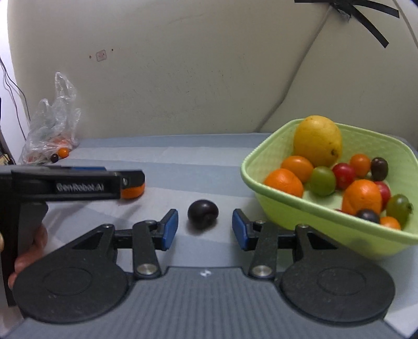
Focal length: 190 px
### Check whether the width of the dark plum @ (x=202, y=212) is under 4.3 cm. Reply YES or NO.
YES

